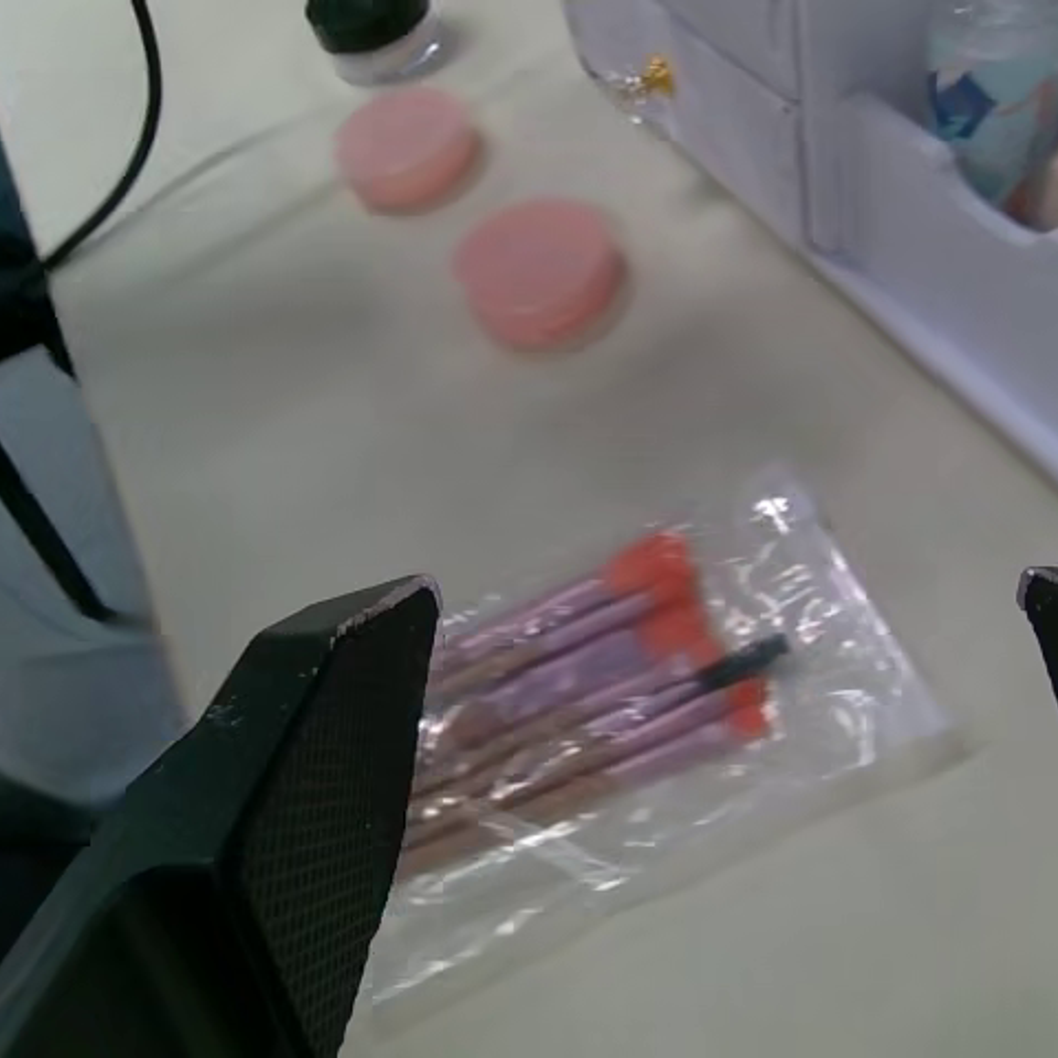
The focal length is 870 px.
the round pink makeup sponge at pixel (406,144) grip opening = 2.1 inches
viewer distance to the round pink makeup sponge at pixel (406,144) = 13.2 inches
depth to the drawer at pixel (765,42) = 8.7 inches
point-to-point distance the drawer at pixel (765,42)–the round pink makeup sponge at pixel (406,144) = 6.7 inches
